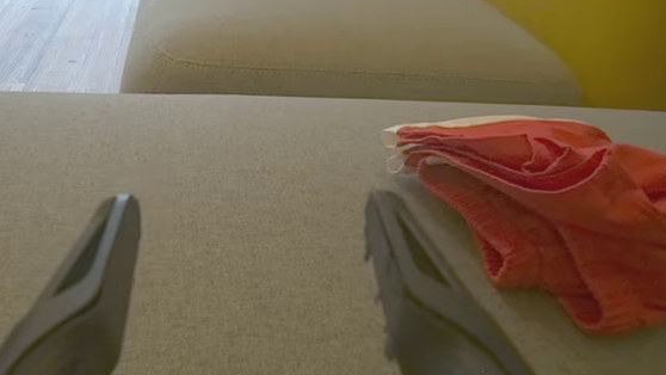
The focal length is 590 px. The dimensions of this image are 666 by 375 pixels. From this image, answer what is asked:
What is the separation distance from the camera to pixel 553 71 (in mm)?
761

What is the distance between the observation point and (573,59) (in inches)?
32.02

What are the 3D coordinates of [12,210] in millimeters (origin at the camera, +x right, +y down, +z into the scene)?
(-178, 14, 307)

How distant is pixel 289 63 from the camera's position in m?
0.660

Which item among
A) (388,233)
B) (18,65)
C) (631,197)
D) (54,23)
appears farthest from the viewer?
(54,23)

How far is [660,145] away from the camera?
0.491 meters

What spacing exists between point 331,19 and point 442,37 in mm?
139

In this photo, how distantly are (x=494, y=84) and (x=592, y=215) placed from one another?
1.546 ft

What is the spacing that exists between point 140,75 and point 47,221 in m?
0.384

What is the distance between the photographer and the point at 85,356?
0.252 ft

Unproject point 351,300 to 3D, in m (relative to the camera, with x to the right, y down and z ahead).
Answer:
(0.007, 0.053, 0.293)

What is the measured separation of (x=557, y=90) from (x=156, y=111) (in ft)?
1.730

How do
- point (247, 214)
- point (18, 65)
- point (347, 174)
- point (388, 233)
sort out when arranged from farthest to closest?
point (18, 65)
point (347, 174)
point (247, 214)
point (388, 233)

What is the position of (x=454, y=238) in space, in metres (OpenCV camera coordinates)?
(0.064, 0.026, 0.339)

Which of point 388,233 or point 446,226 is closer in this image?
point 388,233

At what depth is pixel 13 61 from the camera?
1251 millimetres

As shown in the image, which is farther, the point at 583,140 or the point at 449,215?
the point at 449,215

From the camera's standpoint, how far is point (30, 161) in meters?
0.350

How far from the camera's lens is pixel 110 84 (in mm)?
1231

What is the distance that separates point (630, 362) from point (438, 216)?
11.3cm

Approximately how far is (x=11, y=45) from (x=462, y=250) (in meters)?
1.353

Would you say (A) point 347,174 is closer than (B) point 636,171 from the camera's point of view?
No

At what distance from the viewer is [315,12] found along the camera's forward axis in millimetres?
731
